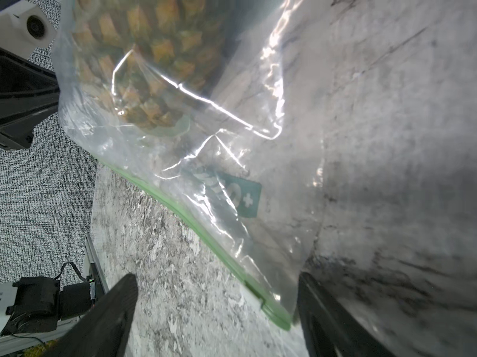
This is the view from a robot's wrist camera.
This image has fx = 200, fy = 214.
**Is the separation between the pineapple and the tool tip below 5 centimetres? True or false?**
false

